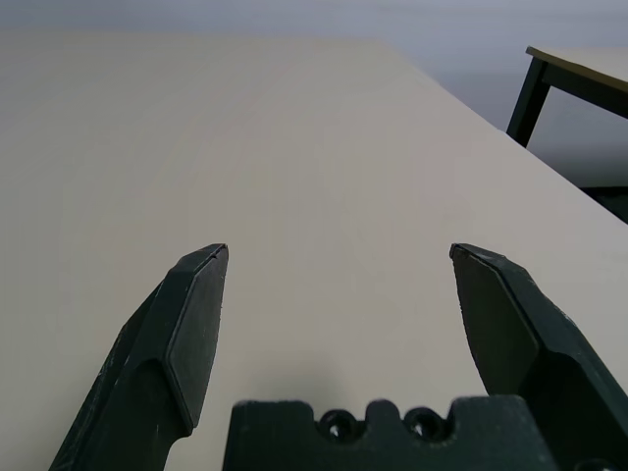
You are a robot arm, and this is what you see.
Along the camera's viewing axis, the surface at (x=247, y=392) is 17.8 cm out.
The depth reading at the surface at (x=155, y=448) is 7.9 cm.
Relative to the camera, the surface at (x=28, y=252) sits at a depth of 25.3 cm.
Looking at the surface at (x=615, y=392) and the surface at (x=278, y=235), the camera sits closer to the surface at (x=615, y=392).
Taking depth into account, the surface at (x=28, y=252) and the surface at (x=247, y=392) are 18.4 cm apart.
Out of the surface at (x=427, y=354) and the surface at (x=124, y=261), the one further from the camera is the surface at (x=124, y=261).
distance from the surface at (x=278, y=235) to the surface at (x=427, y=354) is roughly 12.8 cm
